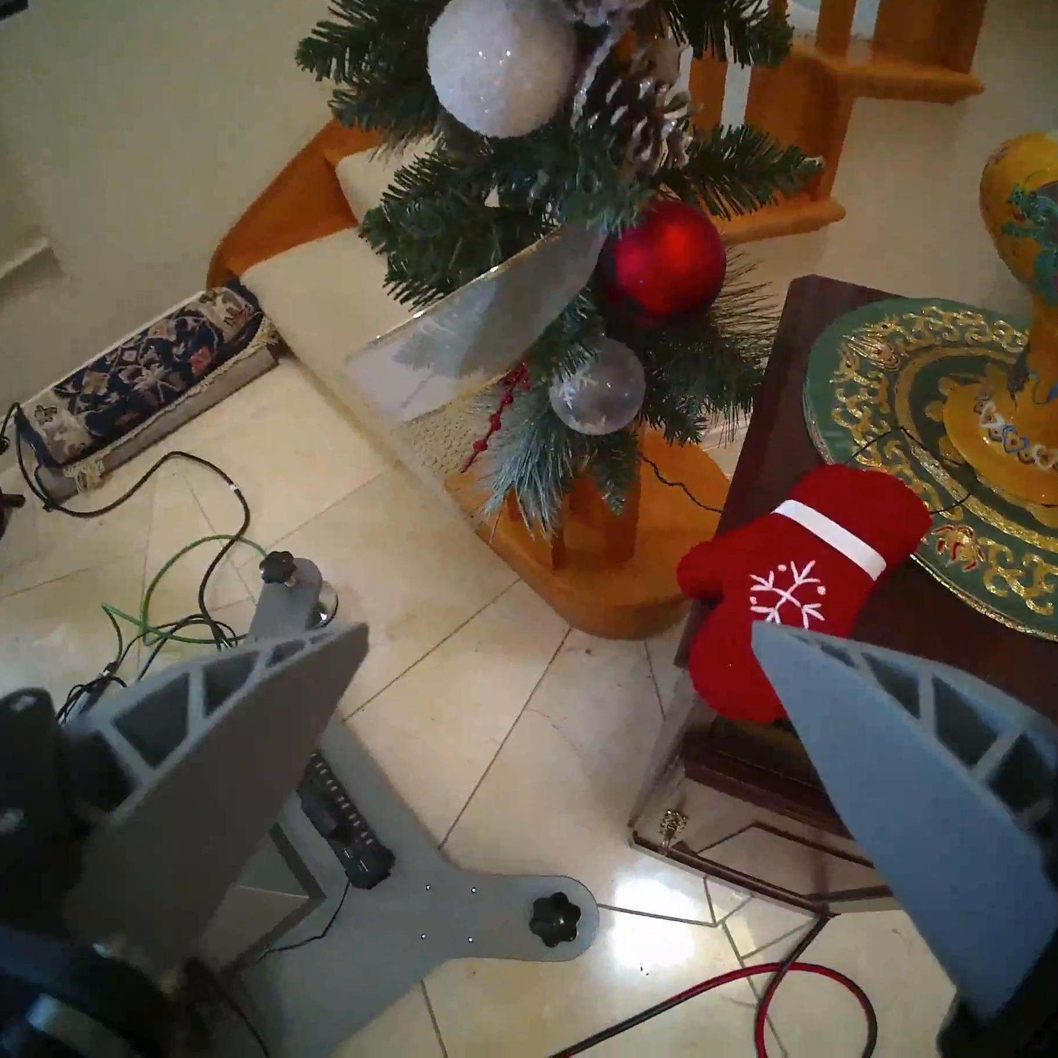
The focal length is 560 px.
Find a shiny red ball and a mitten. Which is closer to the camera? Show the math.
Shiny red ball: at (665, 262), depth: about 32.2 cm
Mitten: at (804, 565), depth: about 22.5 cm
Compare the depths: 22.5 < 32.2
Answer: mitten
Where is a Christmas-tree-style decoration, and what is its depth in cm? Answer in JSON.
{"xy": [454, 19], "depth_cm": 21.6}
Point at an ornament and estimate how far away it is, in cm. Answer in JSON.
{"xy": [500, 47], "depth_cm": 21.4}
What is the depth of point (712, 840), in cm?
51.3
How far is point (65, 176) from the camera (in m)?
1.048
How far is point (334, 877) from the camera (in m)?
0.644
